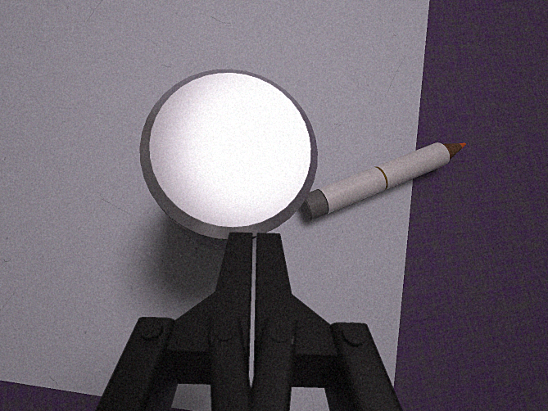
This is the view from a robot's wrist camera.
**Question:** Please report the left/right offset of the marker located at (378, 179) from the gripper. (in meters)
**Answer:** right by 0.085

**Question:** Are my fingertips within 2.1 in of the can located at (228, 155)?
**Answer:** yes

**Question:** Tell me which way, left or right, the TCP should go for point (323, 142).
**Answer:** right

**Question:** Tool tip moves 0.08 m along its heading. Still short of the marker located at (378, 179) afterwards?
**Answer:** yes

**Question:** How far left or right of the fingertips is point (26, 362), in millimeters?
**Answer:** left by 138

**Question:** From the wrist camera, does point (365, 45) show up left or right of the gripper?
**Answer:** right

